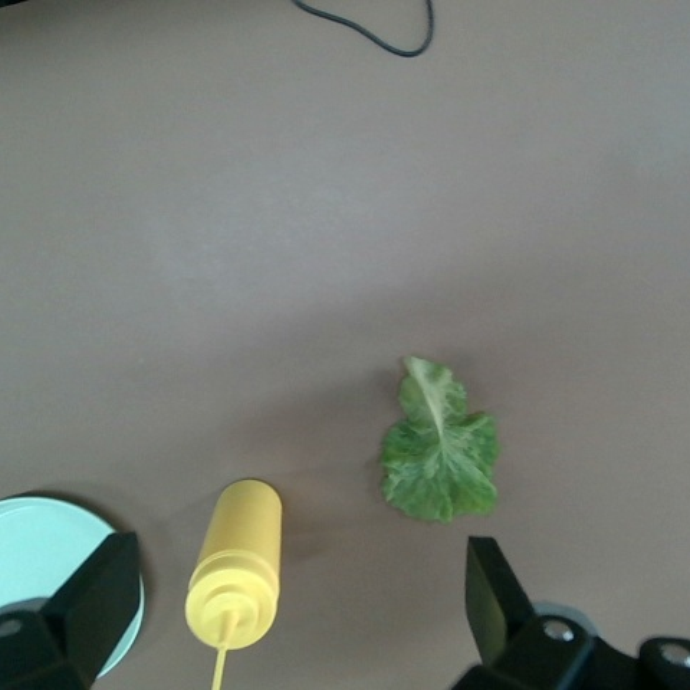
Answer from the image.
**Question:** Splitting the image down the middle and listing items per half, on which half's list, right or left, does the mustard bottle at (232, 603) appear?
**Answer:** Left.

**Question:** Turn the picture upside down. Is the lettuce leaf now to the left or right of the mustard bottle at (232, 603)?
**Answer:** Left.

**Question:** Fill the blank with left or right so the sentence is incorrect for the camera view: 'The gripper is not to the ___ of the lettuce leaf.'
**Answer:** Left.

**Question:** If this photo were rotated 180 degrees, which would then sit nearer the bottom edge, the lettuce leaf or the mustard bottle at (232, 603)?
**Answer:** The lettuce leaf.

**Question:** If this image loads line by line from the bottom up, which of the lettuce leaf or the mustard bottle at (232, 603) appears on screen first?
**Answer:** The mustard bottle.

